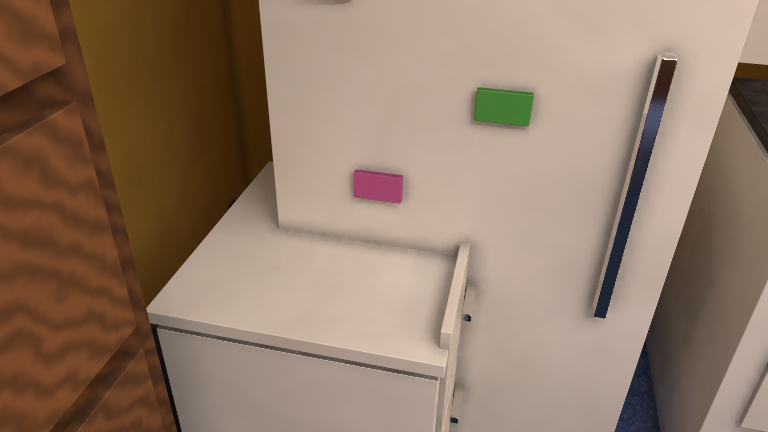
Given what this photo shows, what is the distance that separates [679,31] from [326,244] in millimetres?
784

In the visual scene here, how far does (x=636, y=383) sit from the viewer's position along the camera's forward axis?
1.993 metres

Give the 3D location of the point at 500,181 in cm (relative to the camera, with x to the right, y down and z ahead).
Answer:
(22.7, -6.7, 120.9)

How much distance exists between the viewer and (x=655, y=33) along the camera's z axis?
3.294 ft

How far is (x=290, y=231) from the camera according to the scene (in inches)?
54.84

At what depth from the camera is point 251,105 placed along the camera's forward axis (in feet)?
8.342

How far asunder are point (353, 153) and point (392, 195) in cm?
11.6

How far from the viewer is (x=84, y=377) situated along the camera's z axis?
0.733m

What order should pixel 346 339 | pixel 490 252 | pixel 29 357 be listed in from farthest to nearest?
1. pixel 490 252
2. pixel 346 339
3. pixel 29 357

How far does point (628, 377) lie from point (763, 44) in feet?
3.100

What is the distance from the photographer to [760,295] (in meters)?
1.291

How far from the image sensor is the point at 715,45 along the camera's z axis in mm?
993

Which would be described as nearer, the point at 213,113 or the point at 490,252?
the point at 490,252

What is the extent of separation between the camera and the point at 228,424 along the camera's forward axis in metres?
1.310

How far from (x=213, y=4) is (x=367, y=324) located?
1591 millimetres

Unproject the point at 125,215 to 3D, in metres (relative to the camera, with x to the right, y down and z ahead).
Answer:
(-0.794, -0.002, 1.910)

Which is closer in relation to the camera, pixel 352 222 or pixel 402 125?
pixel 402 125

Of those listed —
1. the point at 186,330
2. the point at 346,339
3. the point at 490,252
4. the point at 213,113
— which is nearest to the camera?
the point at 346,339

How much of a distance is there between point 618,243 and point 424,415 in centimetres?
49.0

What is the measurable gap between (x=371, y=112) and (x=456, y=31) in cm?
22.6

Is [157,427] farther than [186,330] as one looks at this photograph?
No

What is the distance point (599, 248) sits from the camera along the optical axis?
1237 millimetres

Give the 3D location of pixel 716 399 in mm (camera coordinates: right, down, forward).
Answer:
(781, 431, 1460)
